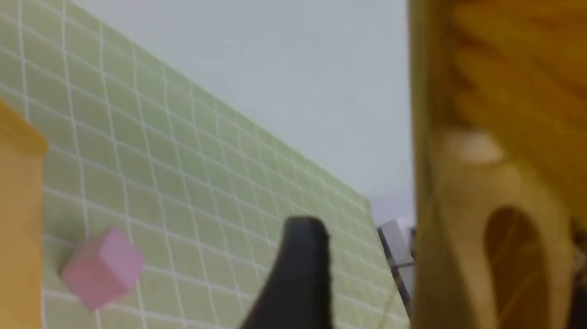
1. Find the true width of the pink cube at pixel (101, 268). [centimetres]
Around 4.8 cm across.
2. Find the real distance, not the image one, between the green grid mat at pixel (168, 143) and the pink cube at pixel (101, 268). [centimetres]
About 23.3 cm.
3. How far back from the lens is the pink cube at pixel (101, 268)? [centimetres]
Its depth is about 43.9 cm.
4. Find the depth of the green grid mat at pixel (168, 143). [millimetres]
It's about 662 mm away.
